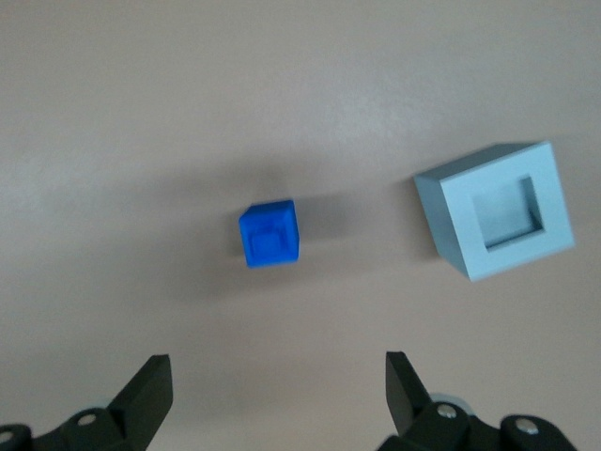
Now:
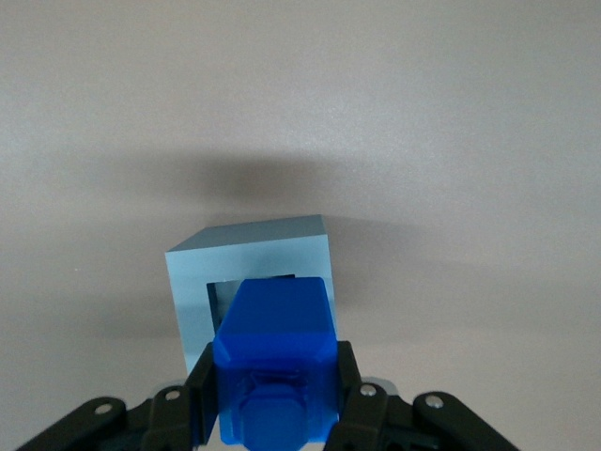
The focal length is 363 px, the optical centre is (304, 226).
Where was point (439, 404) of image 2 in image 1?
on the gripper
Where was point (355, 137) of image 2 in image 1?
[515, 83]
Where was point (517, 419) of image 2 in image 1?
out of view
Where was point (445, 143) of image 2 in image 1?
[586, 68]
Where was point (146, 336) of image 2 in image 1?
[383, 273]
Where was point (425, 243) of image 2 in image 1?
[583, 150]
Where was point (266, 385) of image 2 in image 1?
moved
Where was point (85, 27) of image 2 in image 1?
[302, 53]
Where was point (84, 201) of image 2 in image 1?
[321, 182]
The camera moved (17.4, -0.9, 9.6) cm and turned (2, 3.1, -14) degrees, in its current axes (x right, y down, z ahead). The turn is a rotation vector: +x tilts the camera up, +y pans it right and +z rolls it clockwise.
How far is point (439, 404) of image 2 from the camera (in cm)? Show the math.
In image 1: it moves with the camera, so can't triangulate
Depth by eye ≈ 9.7 cm
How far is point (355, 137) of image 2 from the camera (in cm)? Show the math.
In image 1: (515, 83)
Lens distortion: small
Corrected for the turn = (515, 83) rotated by (-2, -3.1, 14) degrees = (513, 152)
Disparity in x = 513 - 355 = 158 px
Pixels from centre = 513 - 304 = 209 px
Depth = (focal length * move right - pixels from centre * move ahead) / disparity = (363 * 17.4 - 209 * 9.6) / 158 = (6316.2 - 2006.4) / 158 = 4309.8 / 158 = 27.3 cm
